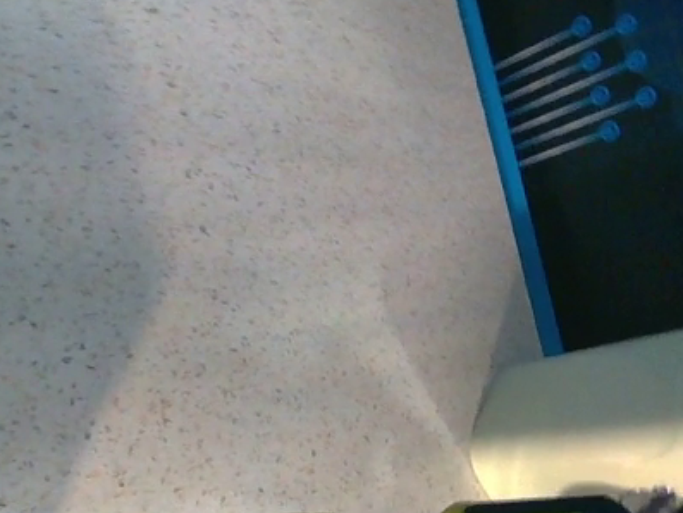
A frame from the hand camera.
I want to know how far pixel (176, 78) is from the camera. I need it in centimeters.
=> 38.2 cm.
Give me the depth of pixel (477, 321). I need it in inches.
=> 22.4 in.
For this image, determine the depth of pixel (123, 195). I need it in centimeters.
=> 33.3 cm.
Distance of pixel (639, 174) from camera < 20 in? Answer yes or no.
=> No.
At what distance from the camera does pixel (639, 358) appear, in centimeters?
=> 47.7 cm.
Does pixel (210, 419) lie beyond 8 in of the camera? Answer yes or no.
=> Yes.
